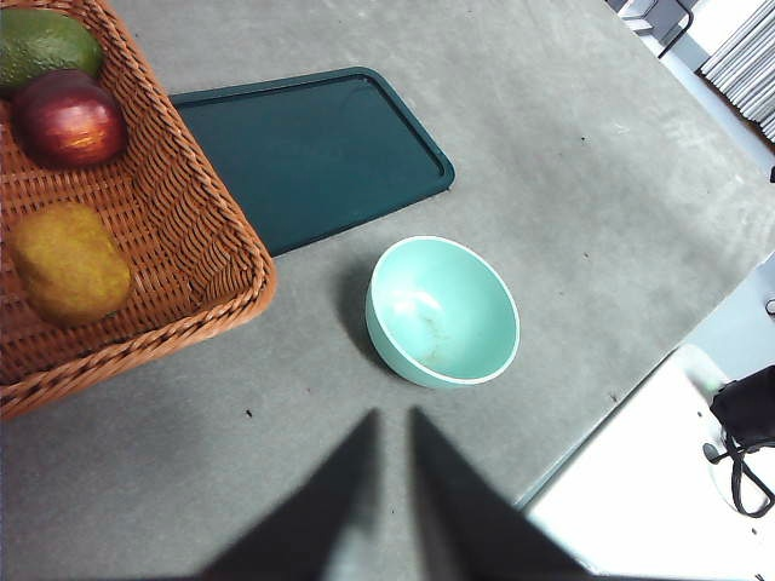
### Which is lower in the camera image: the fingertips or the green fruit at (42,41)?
the fingertips

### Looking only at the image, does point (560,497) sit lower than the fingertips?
yes

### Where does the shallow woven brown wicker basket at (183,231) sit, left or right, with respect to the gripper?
left

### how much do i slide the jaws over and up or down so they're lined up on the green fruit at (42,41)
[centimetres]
left 23.0 cm; up 9.8 cm

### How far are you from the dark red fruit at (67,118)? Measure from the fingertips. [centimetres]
32.2 cm

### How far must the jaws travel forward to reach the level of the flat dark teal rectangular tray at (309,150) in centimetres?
39.6 cm

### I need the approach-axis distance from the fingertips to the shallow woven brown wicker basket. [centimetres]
25.2 cm

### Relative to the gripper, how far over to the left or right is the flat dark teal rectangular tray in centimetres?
left 7.9 cm

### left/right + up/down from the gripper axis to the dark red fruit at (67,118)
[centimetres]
left 20.1 cm; up 5.2 cm

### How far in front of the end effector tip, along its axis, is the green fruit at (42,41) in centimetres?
28.4 cm

